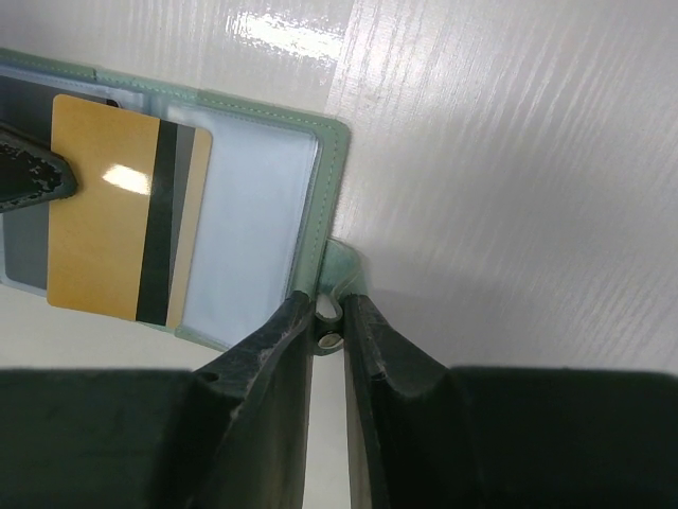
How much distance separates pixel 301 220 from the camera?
15.5 centimetres

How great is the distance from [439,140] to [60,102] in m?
0.136

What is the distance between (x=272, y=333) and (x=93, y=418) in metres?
0.071

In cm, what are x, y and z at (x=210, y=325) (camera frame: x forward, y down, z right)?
(17.3, 3.1, -5.3)

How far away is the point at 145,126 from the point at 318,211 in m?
0.070

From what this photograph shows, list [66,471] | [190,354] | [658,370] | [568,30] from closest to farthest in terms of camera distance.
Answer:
[66,471] → [568,30] → [658,370] → [190,354]

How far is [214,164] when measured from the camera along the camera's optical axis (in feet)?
0.508

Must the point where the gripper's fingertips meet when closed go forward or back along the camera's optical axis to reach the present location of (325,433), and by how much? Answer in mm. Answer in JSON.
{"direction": "forward", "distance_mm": 33}

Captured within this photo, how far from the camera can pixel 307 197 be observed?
0.501 feet

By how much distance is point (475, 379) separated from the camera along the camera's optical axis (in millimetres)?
33

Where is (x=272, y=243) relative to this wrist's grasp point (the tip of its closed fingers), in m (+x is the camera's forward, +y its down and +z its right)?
(0.009, -0.022, -0.022)

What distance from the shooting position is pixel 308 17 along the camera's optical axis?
0.457 feet

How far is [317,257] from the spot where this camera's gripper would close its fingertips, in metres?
0.019

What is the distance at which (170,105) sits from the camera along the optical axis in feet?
0.513

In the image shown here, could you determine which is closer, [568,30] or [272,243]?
[568,30]

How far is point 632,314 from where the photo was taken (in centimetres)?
14.2

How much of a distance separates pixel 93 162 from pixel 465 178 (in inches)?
5.36

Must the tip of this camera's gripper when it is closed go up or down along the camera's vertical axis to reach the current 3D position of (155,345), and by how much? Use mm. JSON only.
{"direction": "down", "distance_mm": 24}

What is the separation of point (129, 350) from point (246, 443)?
0.168 meters

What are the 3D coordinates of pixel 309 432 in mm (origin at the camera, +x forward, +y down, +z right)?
(184, 80, -12)

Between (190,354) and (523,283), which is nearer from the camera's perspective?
(523,283)

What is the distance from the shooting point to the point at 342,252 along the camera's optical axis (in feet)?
0.512

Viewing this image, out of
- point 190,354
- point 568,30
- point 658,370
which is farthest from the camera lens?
point 190,354

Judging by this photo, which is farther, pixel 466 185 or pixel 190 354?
pixel 190 354

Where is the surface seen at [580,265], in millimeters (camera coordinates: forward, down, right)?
(142, 5, 84)

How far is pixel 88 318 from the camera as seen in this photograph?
19.5cm

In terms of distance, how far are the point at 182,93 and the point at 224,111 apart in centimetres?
1.9
